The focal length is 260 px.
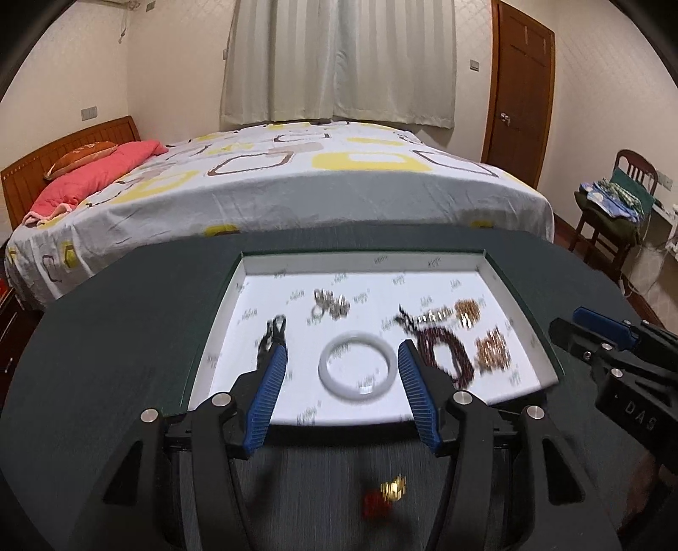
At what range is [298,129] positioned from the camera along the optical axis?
1.254 meters

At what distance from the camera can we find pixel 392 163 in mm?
528

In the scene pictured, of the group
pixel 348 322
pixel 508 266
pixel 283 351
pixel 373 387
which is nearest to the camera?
pixel 283 351

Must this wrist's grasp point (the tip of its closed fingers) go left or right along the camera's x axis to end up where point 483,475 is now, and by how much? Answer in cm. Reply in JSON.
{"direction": "right", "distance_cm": 3.5}

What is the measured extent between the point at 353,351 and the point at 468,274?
20.5 cm

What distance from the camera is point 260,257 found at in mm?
312

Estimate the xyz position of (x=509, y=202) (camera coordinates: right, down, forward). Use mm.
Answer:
(399, -193, 505)

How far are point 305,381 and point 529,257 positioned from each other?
1.479 feet

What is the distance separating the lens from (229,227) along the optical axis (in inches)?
18.76

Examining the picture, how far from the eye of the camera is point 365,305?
0.932 ft

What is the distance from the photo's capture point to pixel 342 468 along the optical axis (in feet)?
0.506

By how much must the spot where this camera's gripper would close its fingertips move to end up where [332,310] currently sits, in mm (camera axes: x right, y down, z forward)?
(-11, -6, 148)

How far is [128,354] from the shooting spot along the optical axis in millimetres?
218

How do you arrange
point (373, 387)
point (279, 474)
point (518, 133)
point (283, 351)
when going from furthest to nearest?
point (518, 133) → point (373, 387) → point (279, 474) → point (283, 351)

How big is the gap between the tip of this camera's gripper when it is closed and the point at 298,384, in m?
0.101

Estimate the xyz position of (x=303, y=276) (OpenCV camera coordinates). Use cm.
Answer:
(-4.8, -0.8, 32.3)

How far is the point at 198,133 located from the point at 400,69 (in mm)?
1512

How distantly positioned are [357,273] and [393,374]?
0.150 meters

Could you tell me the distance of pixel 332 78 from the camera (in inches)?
51.91

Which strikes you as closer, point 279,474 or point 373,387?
point 279,474

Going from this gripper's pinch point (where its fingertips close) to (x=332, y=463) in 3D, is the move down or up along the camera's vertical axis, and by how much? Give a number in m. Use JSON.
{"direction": "down", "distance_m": 0.097}

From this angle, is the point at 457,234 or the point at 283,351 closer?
the point at 283,351

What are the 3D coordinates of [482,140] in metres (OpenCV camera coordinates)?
(1.175, -1.196, 1.697)

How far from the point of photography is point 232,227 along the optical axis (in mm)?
477

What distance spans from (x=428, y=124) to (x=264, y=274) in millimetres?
1857

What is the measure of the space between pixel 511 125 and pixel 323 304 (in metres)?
2.372

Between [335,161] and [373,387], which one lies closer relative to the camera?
[373,387]
